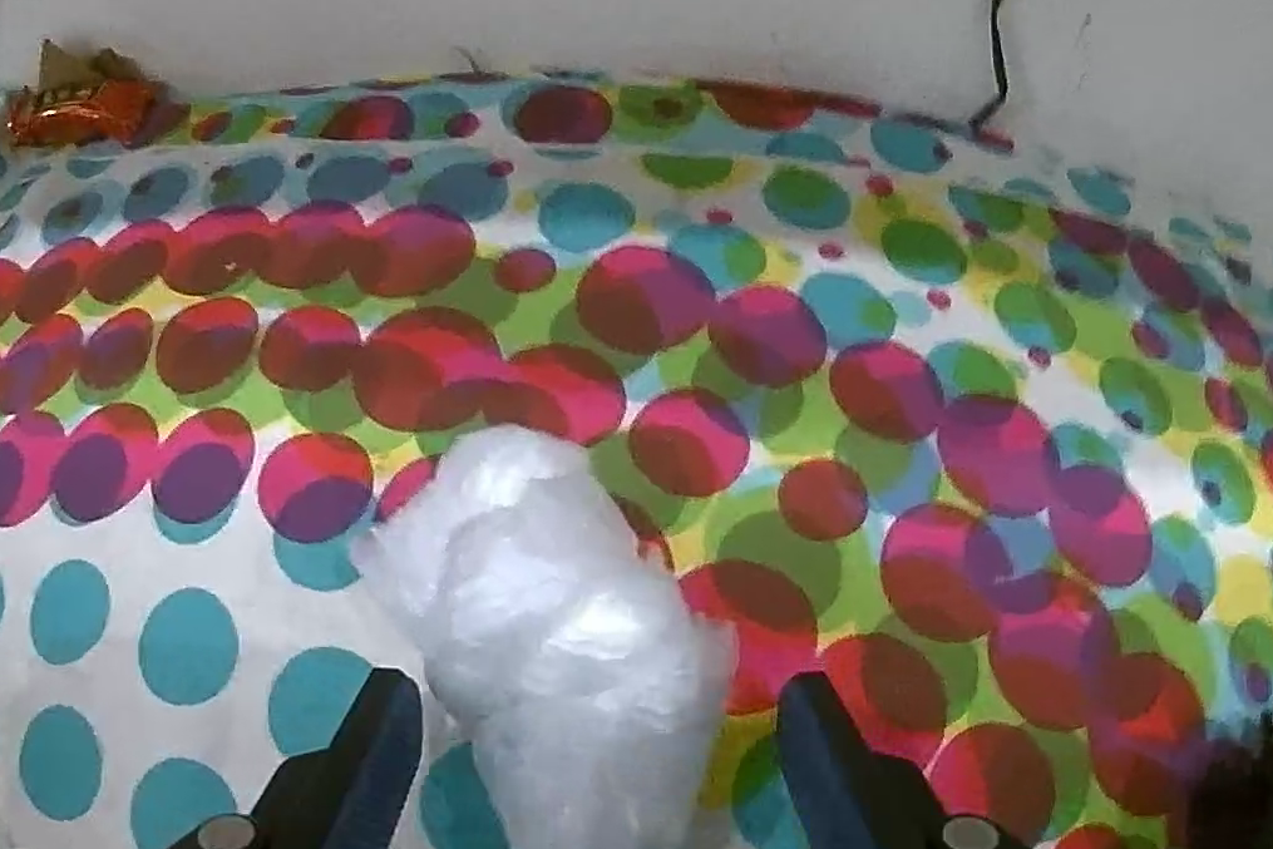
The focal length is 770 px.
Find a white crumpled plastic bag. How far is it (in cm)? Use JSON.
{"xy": [554, 641], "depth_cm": 10.1}
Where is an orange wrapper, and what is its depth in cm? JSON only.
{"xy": [78, 114], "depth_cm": 20.9}
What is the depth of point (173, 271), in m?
0.184
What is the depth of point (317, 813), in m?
0.079
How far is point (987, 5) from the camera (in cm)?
16.9
